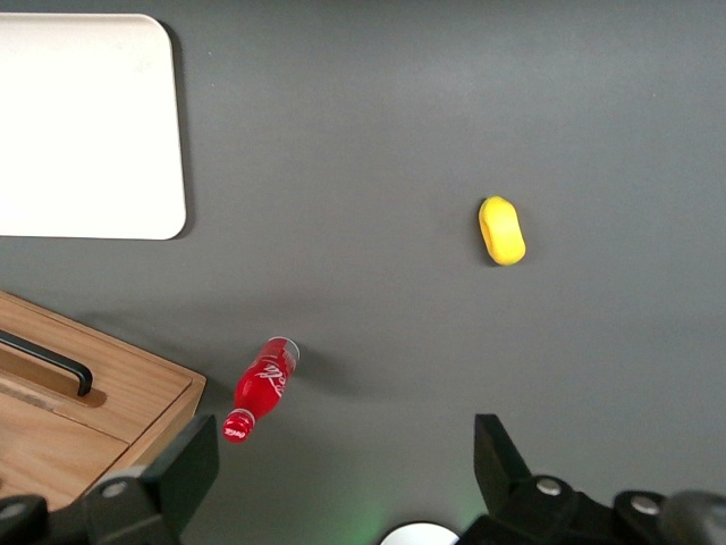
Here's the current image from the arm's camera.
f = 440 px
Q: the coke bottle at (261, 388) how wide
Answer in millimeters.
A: Roughly 52 mm.
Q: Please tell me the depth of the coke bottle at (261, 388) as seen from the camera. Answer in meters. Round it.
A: I'd say 0.49 m.
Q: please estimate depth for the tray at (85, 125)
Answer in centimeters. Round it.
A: It's roughly 54 cm from the lens.
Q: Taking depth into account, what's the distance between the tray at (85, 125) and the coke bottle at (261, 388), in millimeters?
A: Looks like 396 mm.
